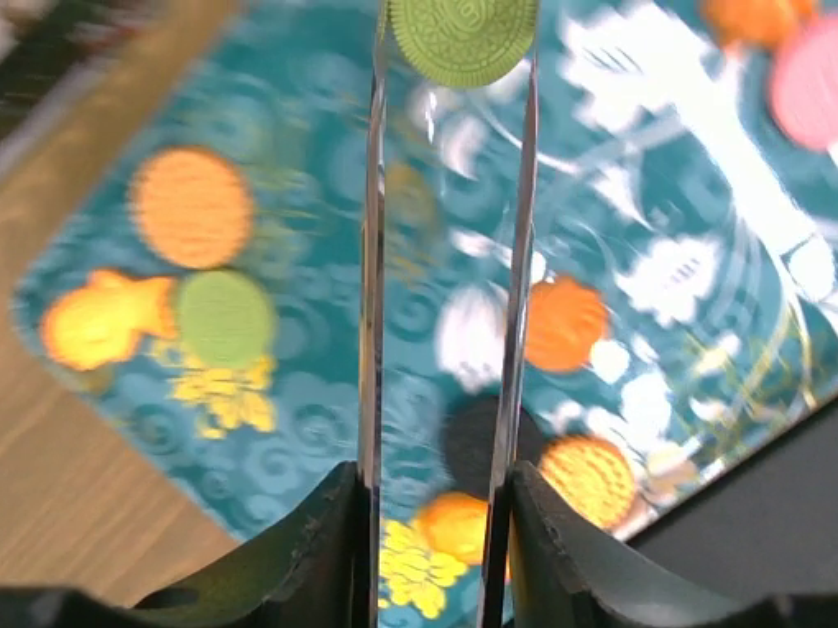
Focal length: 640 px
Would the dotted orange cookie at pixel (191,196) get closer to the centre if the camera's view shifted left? yes
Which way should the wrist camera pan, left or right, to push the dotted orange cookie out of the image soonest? right
